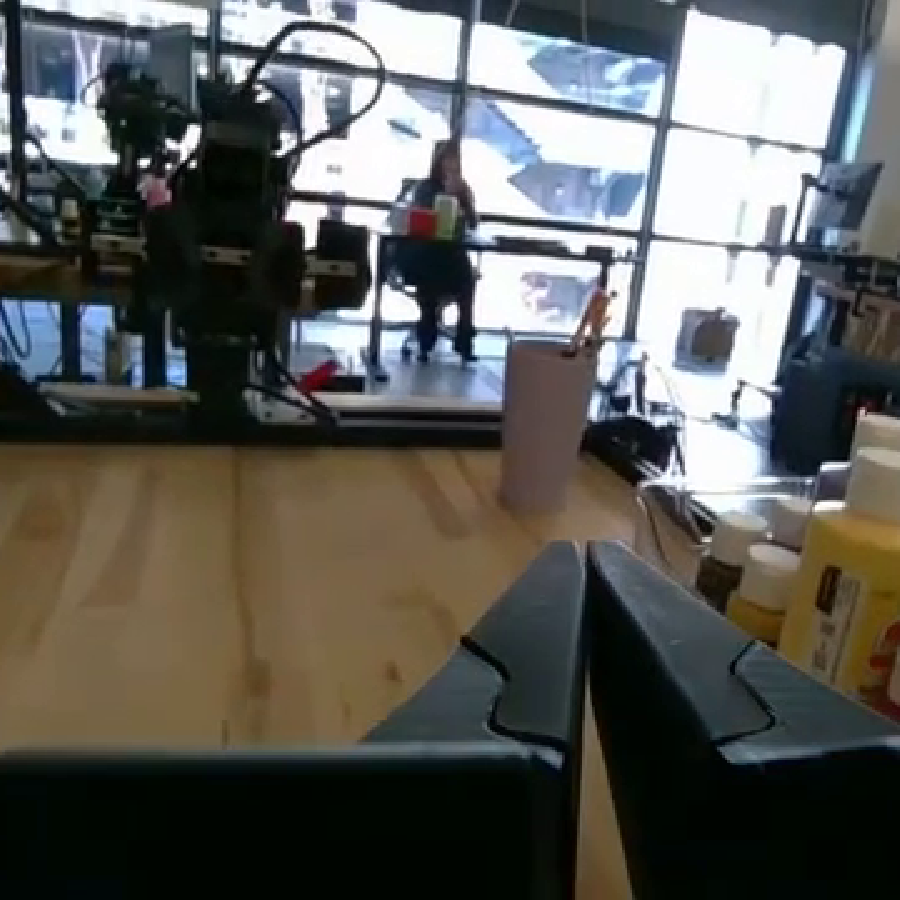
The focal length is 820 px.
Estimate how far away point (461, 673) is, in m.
0.070
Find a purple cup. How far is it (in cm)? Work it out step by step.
Location: (546, 376)
Edge pixels: (504, 423), (584, 429)
Size in pixels = √((584 - 504)² + (429 - 423)²) = 80 px
Physical size ≈ 6.4 cm
Distance from the camera = focal length · physical size / size in pixels = 820 · 6.4 / 80 = 65.6 cm
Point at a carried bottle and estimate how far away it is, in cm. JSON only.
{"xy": [868, 541], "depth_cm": 31.0}
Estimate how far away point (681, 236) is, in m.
4.962
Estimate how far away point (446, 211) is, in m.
4.288
